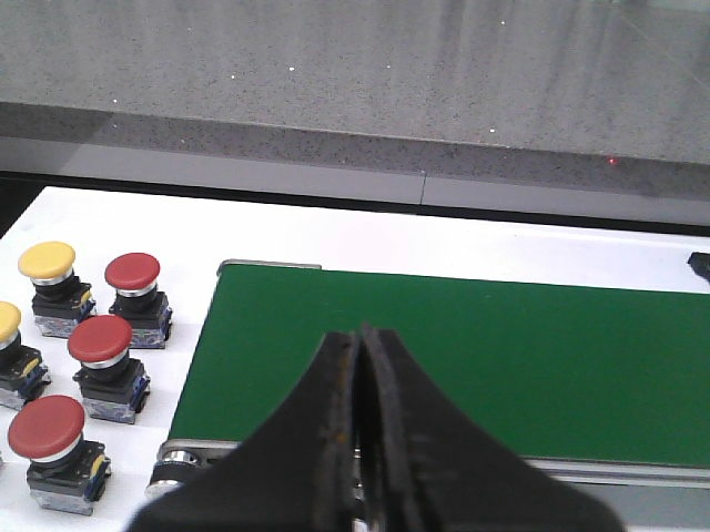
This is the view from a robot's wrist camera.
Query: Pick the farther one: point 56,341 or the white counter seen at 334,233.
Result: The white counter seen at 334,233.
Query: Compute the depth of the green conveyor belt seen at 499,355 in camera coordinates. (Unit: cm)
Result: 36.9 centimetres.
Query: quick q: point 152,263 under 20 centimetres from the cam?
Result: Nope.
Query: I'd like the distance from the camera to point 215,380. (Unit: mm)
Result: 336 millimetres.
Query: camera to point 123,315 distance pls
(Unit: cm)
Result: 41.3 centimetres.
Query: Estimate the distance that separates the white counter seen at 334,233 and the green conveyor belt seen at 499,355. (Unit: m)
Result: 0.253 metres.
